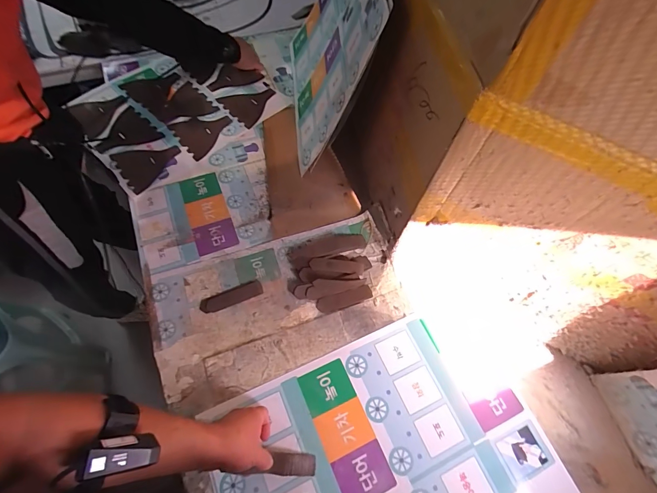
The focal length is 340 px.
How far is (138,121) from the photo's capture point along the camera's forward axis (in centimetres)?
87.7

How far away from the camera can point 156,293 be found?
2.172 ft

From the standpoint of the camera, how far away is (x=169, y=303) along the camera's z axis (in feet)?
2.139

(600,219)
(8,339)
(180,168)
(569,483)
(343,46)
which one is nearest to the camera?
(600,219)

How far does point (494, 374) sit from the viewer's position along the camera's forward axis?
0.610 metres

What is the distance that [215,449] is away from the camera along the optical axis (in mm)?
438

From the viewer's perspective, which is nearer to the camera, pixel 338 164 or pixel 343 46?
pixel 343 46

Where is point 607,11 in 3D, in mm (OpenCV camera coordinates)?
(226, -190, 275)

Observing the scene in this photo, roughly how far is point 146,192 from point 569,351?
3.056 ft

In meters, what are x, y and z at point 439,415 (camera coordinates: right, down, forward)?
(0.189, 0.287, 0.578)

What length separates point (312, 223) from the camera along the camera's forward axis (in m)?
0.746

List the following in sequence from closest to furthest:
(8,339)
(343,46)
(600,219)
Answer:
(600,219), (343,46), (8,339)

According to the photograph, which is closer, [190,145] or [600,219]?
[600,219]

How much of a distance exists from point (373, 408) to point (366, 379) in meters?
0.047

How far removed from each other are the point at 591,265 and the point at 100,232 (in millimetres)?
1301

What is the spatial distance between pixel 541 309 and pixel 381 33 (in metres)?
0.531

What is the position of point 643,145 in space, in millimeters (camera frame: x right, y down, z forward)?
(305, -98, 329)

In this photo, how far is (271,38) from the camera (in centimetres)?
112.1

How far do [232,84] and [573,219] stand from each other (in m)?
0.940

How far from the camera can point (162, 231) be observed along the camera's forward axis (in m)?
0.727

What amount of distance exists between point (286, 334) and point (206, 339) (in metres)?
0.146

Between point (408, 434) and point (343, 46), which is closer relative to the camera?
point (408, 434)

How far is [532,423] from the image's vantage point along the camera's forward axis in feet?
1.885
